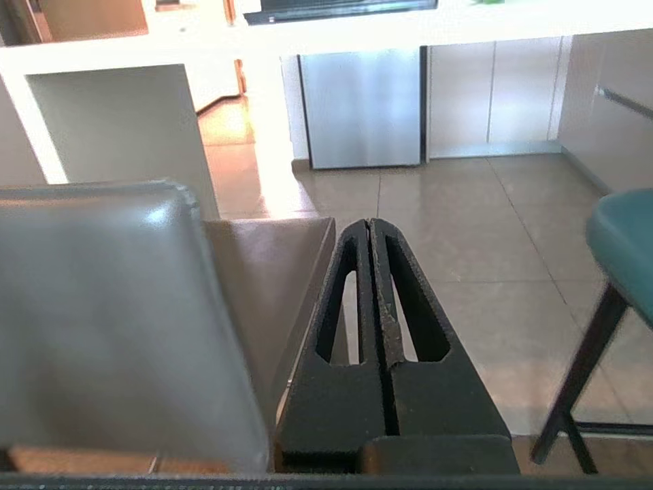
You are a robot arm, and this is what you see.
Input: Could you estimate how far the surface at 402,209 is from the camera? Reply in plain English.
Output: In camera coordinates, the surface at 402,209 has a depth of 200.3 cm.
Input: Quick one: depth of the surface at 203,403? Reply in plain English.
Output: Measured from the camera, the surface at 203,403 is 33.0 cm away.
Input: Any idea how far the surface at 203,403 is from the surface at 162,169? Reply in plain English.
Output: The distance of the surface at 203,403 from the surface at 162,169 is about 92.9 cm.
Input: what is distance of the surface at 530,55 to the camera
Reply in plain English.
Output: The surface at 530,55 lies at roughly 215.8 cm from the camera.
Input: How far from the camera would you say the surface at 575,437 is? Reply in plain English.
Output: Along the camera's viewing axis, the surface at 575,437 is 74.1 cm out.
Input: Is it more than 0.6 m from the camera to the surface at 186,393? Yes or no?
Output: No.
